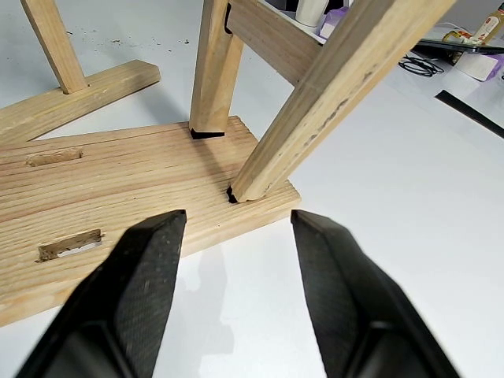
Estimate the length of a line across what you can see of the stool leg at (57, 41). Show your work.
Physical size ≈ 2.4 cm
Edges: (43, 48), (67, 37)
Size in pixels = √((67 - 43)² + (48 - 37)²) = 26 px
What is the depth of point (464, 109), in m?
0.454
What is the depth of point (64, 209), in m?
0.160
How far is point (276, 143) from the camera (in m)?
0.146
